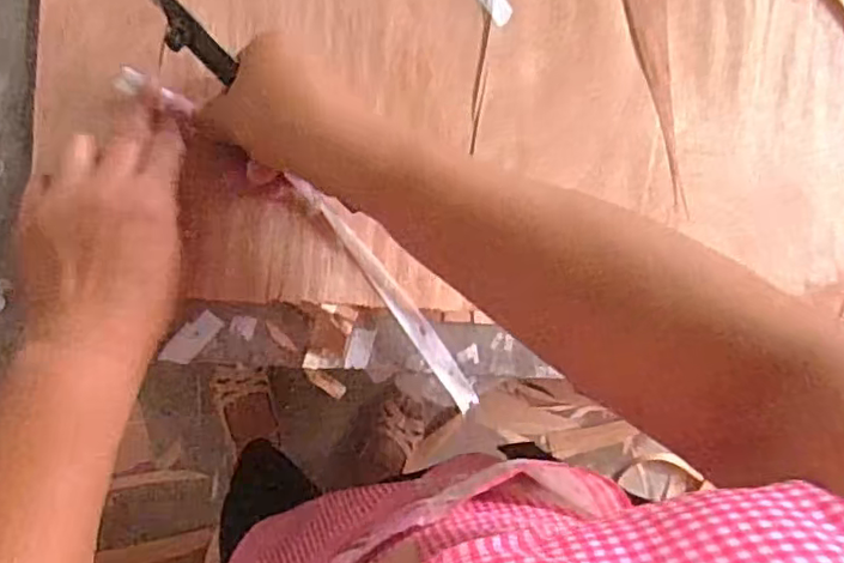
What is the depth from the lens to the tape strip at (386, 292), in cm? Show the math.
Edge pixels: (301, 180), (474, 407)
Real size parallel to the image plane ≈ 16.5 cm
Apparent size = √((474 - 301)² + (407 - 180)²) = 285 px
Focal length ≈ 730 px
Distance from the camera = focal length × real size / apparent size = 730 × 16.5 / 285 = 42.3 cm
